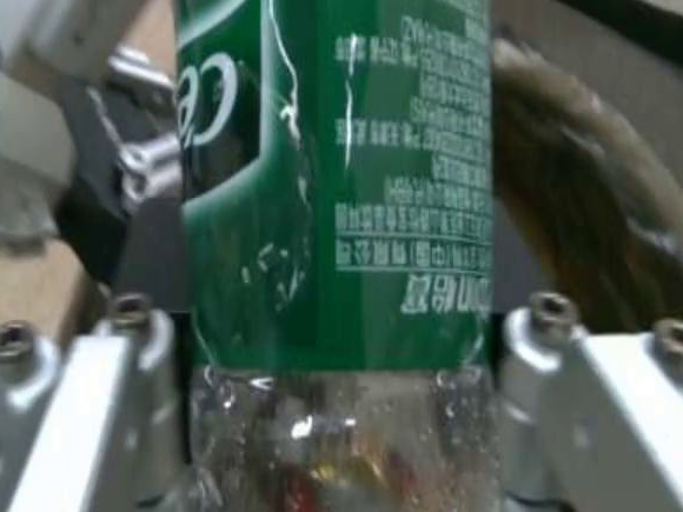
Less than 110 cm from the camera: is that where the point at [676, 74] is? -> yes
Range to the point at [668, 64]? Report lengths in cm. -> The camera is 60.0 cm from the point at [668, 64].
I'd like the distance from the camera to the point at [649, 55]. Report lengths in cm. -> It's 61.2 cm away.
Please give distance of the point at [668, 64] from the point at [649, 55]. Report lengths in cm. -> Looks like 1.9 cm.
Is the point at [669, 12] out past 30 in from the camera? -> no
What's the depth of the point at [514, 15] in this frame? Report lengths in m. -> Roughly 0.756 m from the viewpoint.
